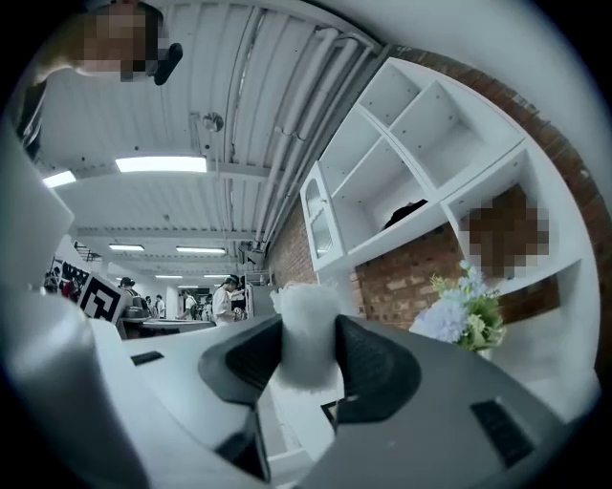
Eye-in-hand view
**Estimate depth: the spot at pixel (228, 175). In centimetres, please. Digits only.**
158.6

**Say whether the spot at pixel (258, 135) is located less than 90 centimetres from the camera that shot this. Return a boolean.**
False

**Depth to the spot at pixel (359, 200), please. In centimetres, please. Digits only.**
75.9

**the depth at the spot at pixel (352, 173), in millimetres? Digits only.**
577

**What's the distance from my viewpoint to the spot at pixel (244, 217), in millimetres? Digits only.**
2766

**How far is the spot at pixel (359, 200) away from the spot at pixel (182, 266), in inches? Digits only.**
197.7

